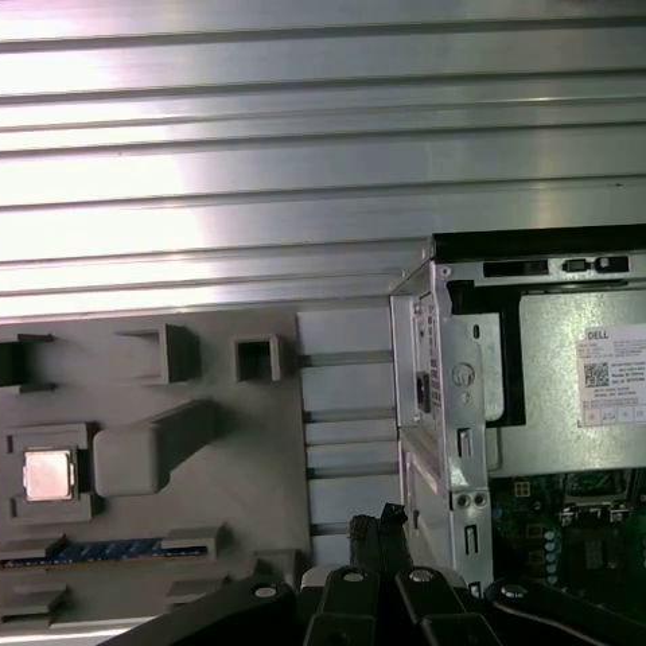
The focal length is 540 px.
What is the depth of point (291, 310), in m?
0.381
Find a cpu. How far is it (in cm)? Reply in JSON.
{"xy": [50, 474], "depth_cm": 35.6}
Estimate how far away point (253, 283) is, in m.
0.384
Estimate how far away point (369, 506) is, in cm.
37.9
